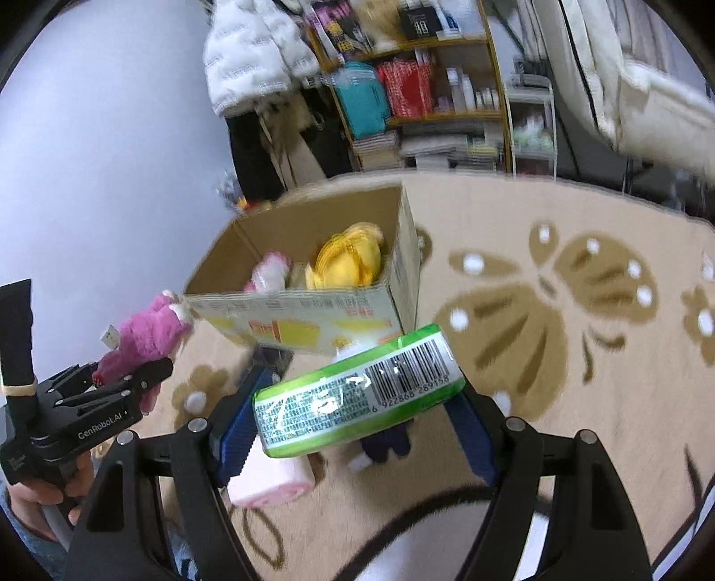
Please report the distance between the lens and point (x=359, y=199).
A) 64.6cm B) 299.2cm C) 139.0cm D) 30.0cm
D
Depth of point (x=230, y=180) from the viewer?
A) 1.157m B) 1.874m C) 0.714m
A
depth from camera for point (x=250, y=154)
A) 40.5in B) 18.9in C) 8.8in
A
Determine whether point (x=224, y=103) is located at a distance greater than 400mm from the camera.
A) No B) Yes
B
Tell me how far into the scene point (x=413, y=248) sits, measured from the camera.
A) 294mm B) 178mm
A
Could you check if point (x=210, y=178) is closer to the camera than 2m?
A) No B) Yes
B
